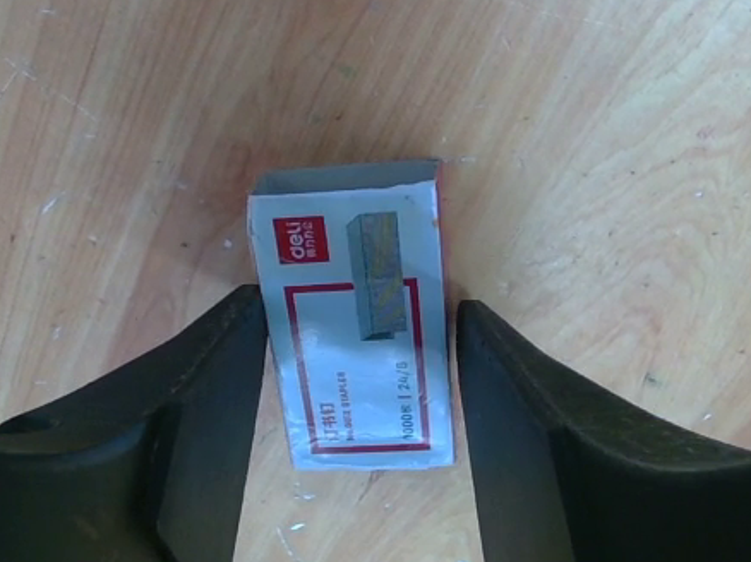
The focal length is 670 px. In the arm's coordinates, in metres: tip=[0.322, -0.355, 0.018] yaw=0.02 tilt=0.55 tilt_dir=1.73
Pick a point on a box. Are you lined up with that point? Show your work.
Box: pixel (345, 235)
Where the gripper would land: (358, 306)
Offset right in the picture ≈ -0.002 m
Offset up in the picture ≈ 0.021 m
Picture right, in the arm's axes = (cos(yaw), sin(yaw)) = (cos(0.02), sin(0.02)) = (1.000, 0.020)
Picture up, in the arm's axes = (-sin(yaw), cos(yaw)) = (-0.020, 1.000)
Move = offset right * picture right + offset up * picture up = -0.002 * (1.000, 0.020) + 0.021 * (-0.020, 1.000) = (-0.002, 0.021) m
New position = tip + move = (0.322, -0.355) + (-0.002, 0.021) = (0.320, -0.334) m
Distance to move = sqrt((-0.002)^2 + 0.021^2) = 0.021 m
Lined up (within 0.02 m)? 0.021 >= 0.02, so no
